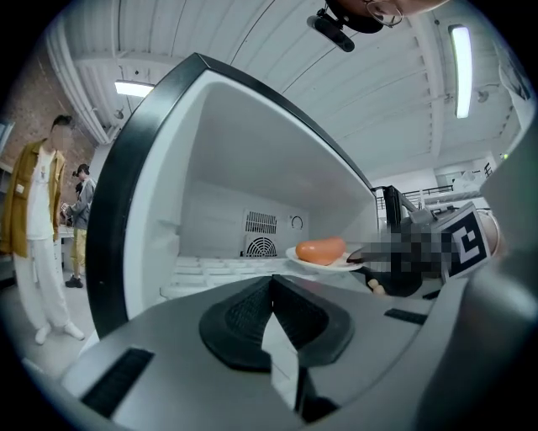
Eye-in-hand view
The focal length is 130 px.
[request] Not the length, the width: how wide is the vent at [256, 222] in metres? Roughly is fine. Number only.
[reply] 0.05
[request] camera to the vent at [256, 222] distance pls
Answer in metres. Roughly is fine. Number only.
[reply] 0.30
